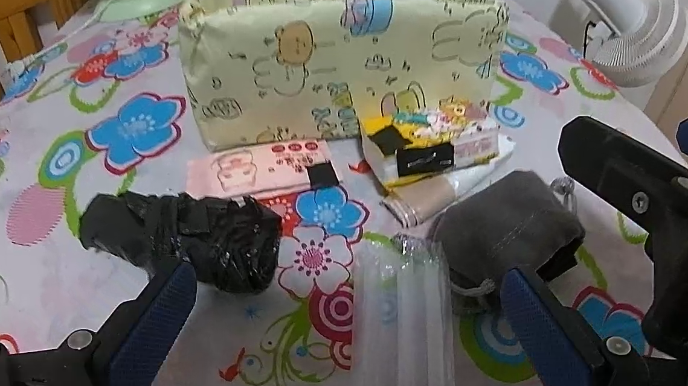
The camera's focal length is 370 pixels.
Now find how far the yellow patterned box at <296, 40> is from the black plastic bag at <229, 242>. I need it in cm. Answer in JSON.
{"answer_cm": 10.5}

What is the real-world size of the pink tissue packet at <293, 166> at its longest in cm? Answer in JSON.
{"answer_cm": 9.0}

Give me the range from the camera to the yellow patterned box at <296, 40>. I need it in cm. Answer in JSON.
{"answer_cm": 18.4}

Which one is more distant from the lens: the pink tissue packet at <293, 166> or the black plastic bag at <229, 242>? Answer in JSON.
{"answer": "pink tissue packet"}

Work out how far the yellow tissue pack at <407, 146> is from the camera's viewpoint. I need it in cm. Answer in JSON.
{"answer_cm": 19.7}

